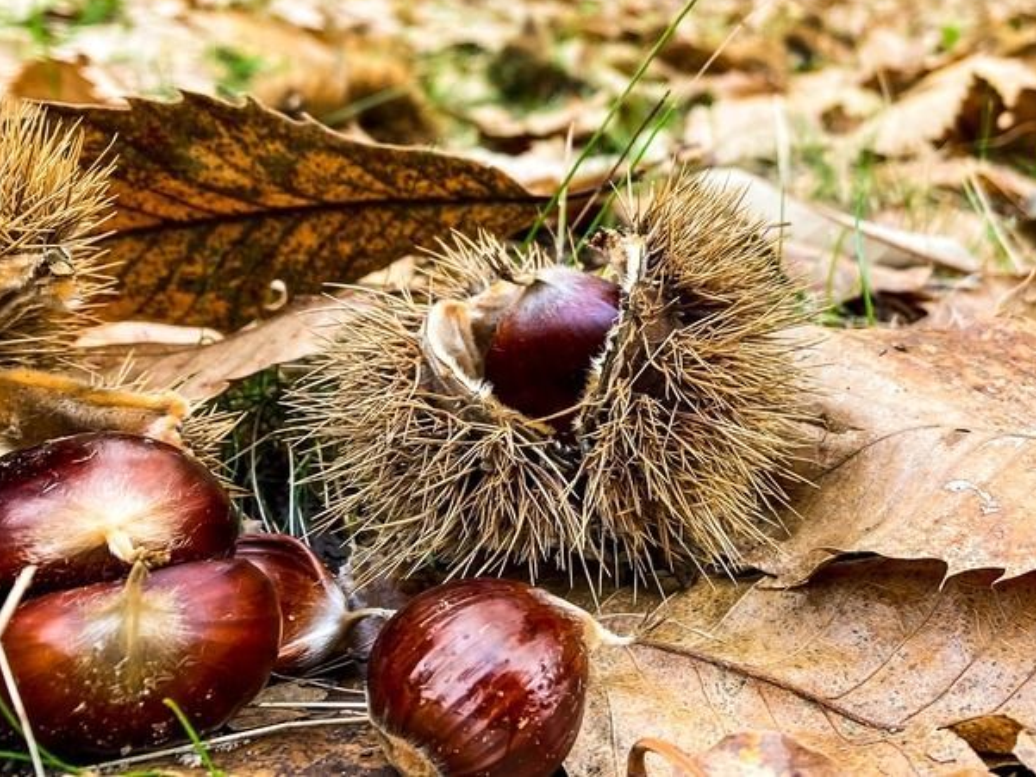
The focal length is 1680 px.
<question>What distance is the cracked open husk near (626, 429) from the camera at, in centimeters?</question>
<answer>Approximately 21.1 centimeters.</answer>
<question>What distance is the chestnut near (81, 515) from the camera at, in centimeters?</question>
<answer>Approximately 18.6 centimeters.</answer>
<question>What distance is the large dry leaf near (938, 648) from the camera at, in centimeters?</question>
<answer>Approximately 20.7 centimeters.</answer>
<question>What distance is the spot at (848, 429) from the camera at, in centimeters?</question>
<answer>Approximately 23.7 centimeters.</answer>
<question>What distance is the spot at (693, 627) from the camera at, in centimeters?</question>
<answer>Approximately 21.6 centimeters.</answer>
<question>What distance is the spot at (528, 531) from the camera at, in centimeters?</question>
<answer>Approximately 21.4 centimeters.</answer>
